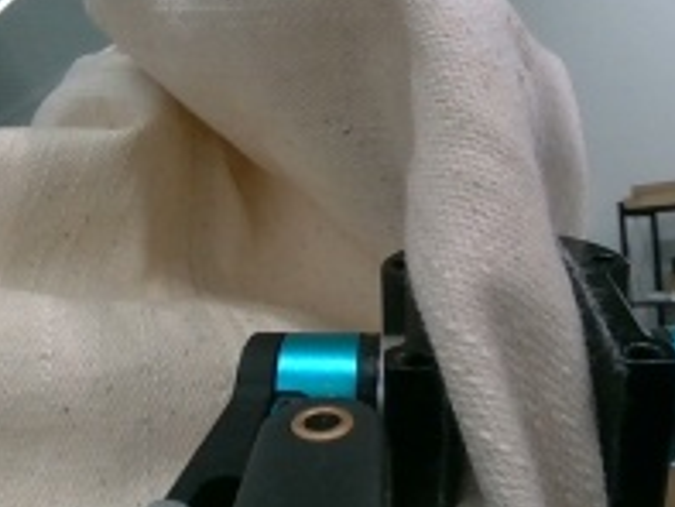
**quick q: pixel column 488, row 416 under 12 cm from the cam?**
Yes

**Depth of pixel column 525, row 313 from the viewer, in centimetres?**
That's 8.2 cm.

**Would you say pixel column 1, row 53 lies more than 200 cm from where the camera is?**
Yes

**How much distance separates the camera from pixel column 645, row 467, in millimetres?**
The camera is 79 mm from pixel column 645, row 467.

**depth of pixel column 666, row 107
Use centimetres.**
I'd say 309.7 cm.

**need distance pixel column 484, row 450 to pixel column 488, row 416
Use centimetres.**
Best guess: 0.4 cm.

